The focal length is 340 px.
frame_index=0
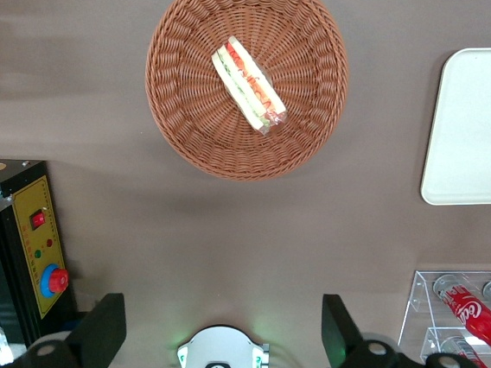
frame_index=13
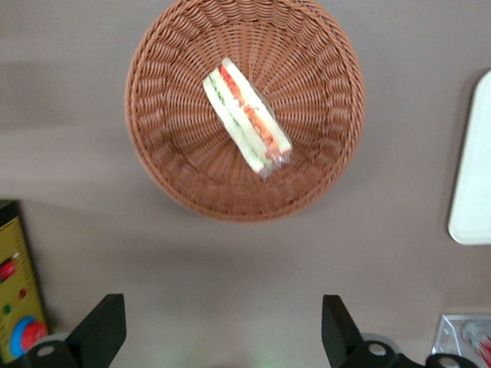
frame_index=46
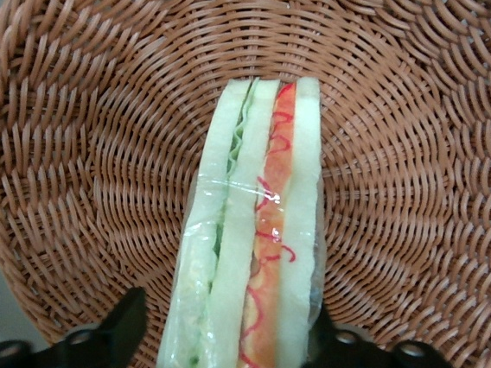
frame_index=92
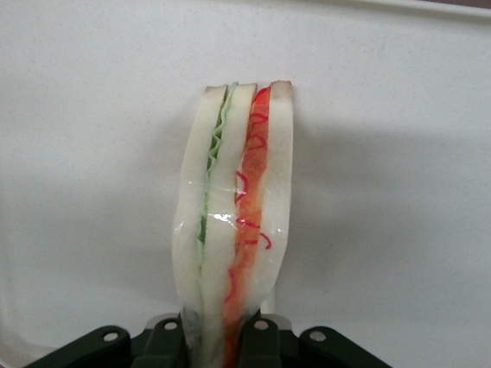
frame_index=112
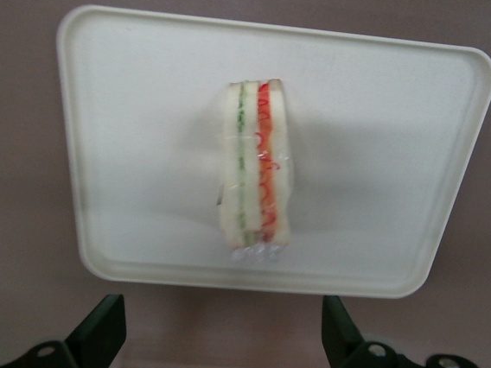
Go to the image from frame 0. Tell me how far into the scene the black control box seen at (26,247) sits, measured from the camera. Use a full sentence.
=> The distance from the camera to the black control box seen at (26,247) comes out to 0.527 meters.
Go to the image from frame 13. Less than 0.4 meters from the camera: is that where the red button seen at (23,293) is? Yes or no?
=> No
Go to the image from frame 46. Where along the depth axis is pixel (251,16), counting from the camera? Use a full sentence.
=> The z-distance from the camera to pixel (251,16) is 0.178 meters.
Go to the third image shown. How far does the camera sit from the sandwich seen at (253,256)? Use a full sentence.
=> The photo places the sandwich seen at (253,256) at a depth of 0.120 meters.
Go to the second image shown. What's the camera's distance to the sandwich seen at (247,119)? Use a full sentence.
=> As far as I can tell, the sandwich seen at (247,119) is 0.375 meters from the camera.
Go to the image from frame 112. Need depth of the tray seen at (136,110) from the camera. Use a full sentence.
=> The camera sees the tray seen at (136,110) at a depth of 0.310 meters.
